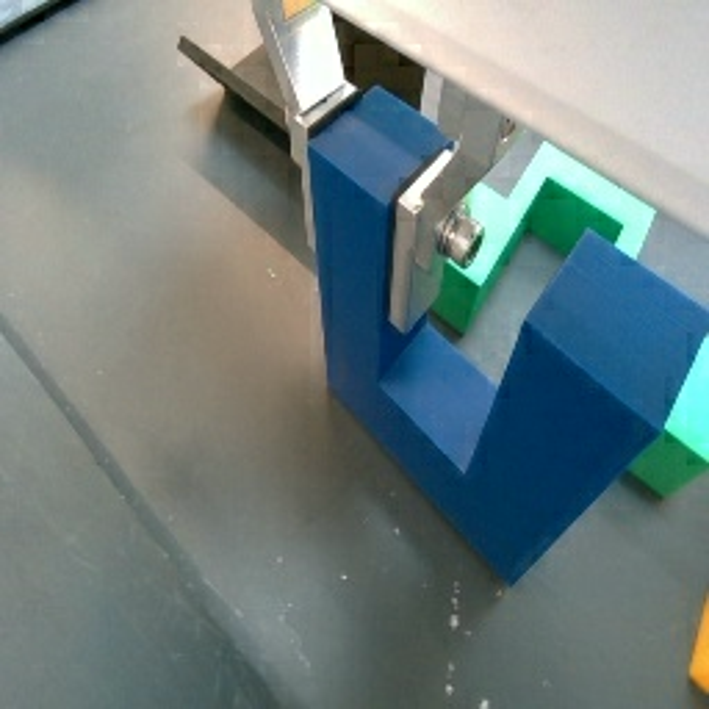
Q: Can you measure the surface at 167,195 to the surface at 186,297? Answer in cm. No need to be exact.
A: About 6 centimetres apart.
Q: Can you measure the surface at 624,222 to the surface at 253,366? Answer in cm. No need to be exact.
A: About 19 centimetres apart.
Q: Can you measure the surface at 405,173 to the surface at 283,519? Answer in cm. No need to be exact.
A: About 12 centimetres apart.
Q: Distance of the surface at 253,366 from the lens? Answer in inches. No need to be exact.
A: It's 8 inches away.
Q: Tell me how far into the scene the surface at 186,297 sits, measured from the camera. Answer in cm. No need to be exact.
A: Roughly 22 centimetres.
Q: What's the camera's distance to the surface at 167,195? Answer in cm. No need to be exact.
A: The surface at 167,195 sits about 25 centimetres away.
